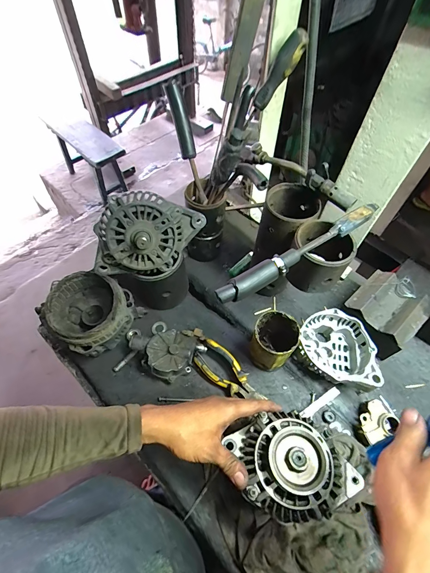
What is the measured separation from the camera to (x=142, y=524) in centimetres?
33.6

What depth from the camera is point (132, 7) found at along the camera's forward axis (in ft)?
6.235

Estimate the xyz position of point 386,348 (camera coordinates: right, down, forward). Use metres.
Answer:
(0.310, 0.112, 0.526)

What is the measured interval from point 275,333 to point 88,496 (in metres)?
0.385

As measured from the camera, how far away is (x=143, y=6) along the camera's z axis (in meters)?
2.023

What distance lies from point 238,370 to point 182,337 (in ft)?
0.395

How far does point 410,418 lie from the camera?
287 millimetres

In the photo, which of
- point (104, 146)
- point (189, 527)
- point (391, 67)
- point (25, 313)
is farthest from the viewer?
point (104, 146)

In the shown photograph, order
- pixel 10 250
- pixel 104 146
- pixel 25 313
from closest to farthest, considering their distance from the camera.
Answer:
pixel 25 313 < pixel 104 146 < pixel 10 250

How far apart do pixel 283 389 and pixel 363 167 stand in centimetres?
50.3

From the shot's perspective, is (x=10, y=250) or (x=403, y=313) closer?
(x=403, y=313)

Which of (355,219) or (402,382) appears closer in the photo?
(355,219)

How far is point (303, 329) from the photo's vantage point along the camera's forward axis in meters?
0.553

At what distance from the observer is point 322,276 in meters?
0.431

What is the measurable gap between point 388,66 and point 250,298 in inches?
18.98

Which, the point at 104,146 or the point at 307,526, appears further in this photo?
the point at 104,146

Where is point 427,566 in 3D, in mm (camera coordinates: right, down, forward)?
(145, 192, 200)

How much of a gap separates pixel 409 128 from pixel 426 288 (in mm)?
497

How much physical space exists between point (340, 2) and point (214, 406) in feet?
7.224

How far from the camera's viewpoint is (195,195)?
59.7cm

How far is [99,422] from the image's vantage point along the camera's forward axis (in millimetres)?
340

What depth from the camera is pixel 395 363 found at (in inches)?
22.29

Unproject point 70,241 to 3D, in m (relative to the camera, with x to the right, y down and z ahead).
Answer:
(-1.089, -0.341, 2.197)
